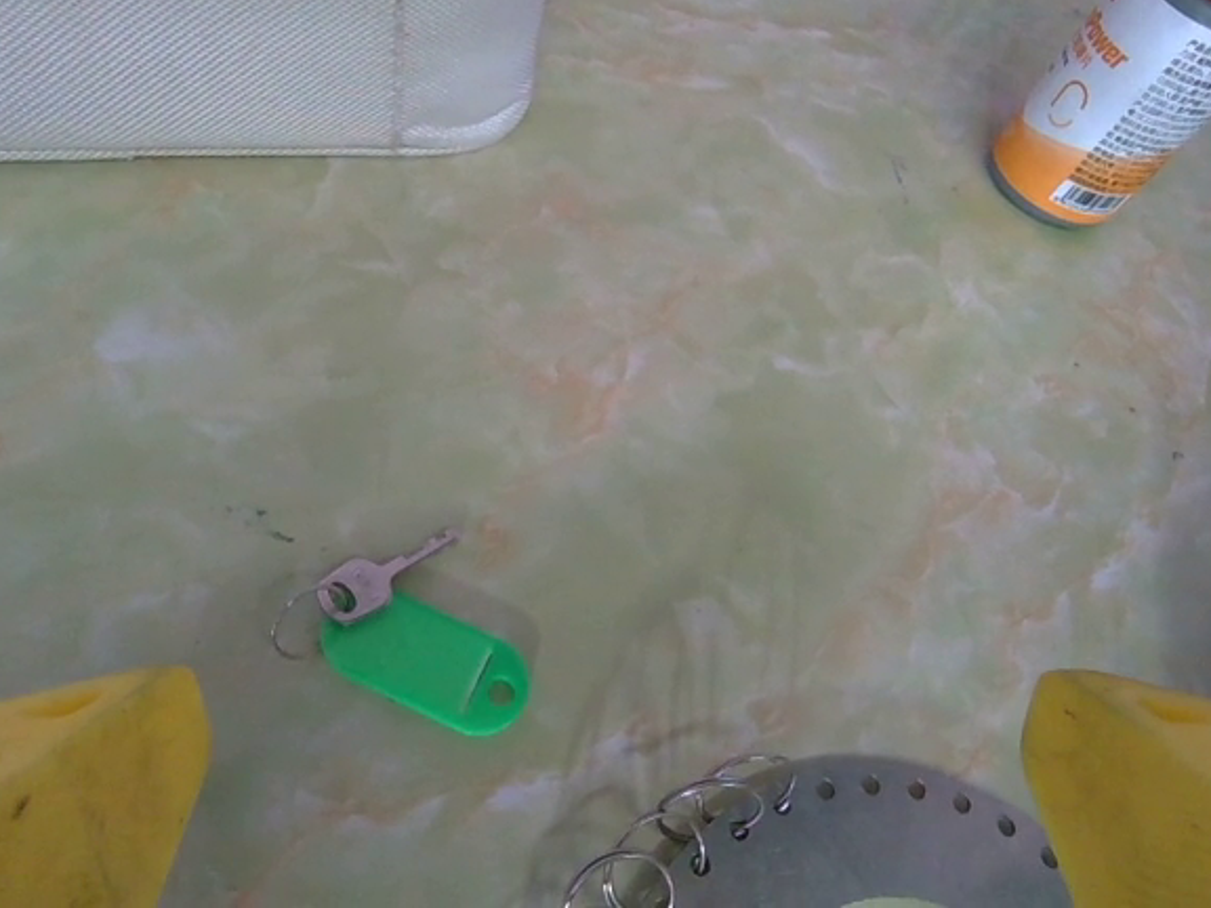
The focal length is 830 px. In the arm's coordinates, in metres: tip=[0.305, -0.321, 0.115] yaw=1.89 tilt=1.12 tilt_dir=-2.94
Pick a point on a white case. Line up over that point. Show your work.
White case: pixel (204, 26)
Spot straight below the gripper: (509, 794)
Error right in the picture ≈ -0.098 m
Error up in the picture ≈ 0.167 m
Picture right, in the arm's axes = (cos(yaw), sin(yaw)) = (cos(1.89), sin(1.89)) = (-0.314, 0.949)
Picture up, in the arm's axes = (-sin(yaw), cos(yaw)) = (-0.949, -0.314)
Move = error right × picture right + error up × picture up = -0.098 × (-0.314, 0.949) + 0.167 × (-0.949, -0.314) = (-0.128, -0.145) m
Goal = tip + move = (0.305, -0.321) + (-0.128, -0.145) = (0.177, -0.466) m
Distance to move = √((-0.128)² + (-0.145)²) = 0.193 m
Lined up already (within 0.02 m)? 0.193 ≥ 0.02, so no
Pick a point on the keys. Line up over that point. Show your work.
Keys: pixel (411, 625)
Spot straight below the gripper: (509, 794)
Error right in the picture ≈ -0.026 m
Error up in the picture ≈ 0.034 m
Picture right, in the arm's axes = (cos(yaw), sin(yaw)) = (cos(1.89), sin(1.89)) = (-0.314, 0.949)
Picture up, in the arm's axes = (-sin(yaw), cos(yaw)) = (-0.949, -0.314)
Move = error right × picture right + error up × picture up = -0.026 × (-0.314, 0.949) + 0.034 × (-0.949, -0.314) = (-0.024, -0.035) m
Goal = tip + move = (0.305, -0.321) + (-0.024, -0.035) = (0.281, -0.356) m
Distance to move = √((-0.024)² + (-0.035)²) = 0.042 m
Lined up already (within 0.02 m)? 0.042 ≥ 0.02, so no
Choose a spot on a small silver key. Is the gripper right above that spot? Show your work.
Small silver key: pixel (383, 576)
Spot straight below the gripper: (509, 794)
Error right in the picture ≈ -0.033 m
Error up in the picture ≈ 0.045 m
Picture right, in the arm's axes = (cos(yaw), sin(yaw)) = (cos(1.89), sin(1.89)) = (-0.314, 0.949)
Picture up, in the arm's axes = (-sin(yaw), cos(yaw)) = (-0.949, -0.314)
Move = error right × picture right + error up × picture up = -0.033 × (-0.314, 0.949) + 0.045 × (-0.949, -0.314) = (-0.032, -0.045) m
Goal = tip + move = (0.305, -0.321) + (-0.032, -0.045) = (0.273, -0.366) m
Distance to move = √((-0.032)² + (-0.045)²) = 0.055 m
Lined up (within 0.02 m)? 0.055 ≥ 0.02, so no
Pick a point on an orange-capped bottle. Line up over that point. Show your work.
Orange-capped bottle: pixel (1119, 89)
Spot straight below the gripper: (509, 794)
Error right in the picture ≈ 0.178 m
Error up in the picture ≈ 0.211 m
Picture right, in the arm's axes = (cos(yaw), sin(yaw)) = (cos(1.89), sin(1.89)) = (-0.314, 0.949)
Picture up, in the arm's axes = (-sin(yaw), cos(yaw)) = (-0.949, -0.314)
Move = error right × picture right + error up × picture up = 0.178 × (-0.314, 0.949) + 0.211 × (-0.949, -0.314) = (-0.256, 0.103) m
Goal = tip + move = (0.305, -0.321) + (-0.256, 0.103) = (0.049, -0.218) m
Distance to move = √((-0.256)² + 0.103²) = 0.276 m
Lined up already (within 0.02 m)? 0.276 ≥ 0.02, so no
